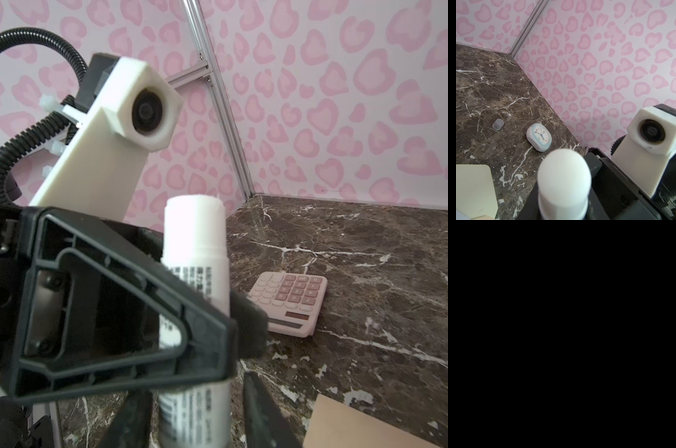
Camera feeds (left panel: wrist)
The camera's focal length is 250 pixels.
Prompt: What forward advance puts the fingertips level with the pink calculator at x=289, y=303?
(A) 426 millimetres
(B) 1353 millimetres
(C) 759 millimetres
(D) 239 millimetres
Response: D

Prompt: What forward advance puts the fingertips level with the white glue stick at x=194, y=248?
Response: 9 millimetres.

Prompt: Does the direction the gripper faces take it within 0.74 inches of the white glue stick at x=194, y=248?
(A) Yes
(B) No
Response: B

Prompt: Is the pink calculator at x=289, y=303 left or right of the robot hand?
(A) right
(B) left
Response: A

